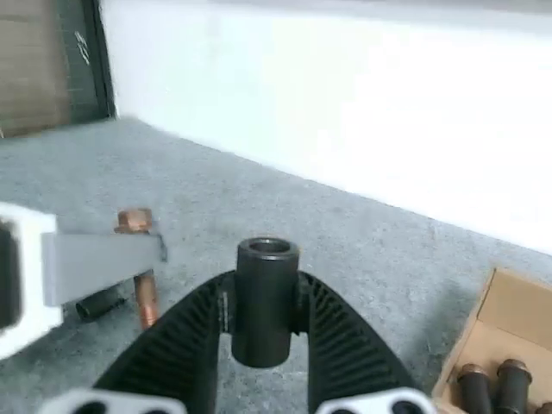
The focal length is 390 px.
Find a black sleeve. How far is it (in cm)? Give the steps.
Pixel: (265, 303)
Edges: (259, 368), (267, 237)
Apparent size = √((267 - 259)² + (368 - 237)²) = 131 px
Physical size ≈ 4.1 cm
Distance = focal length × physical size / apparent size = 390 × 4.1 / 131 = 12.2 cm
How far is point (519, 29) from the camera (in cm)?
36.4
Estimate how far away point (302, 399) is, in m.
0.242
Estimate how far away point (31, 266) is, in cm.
10.9
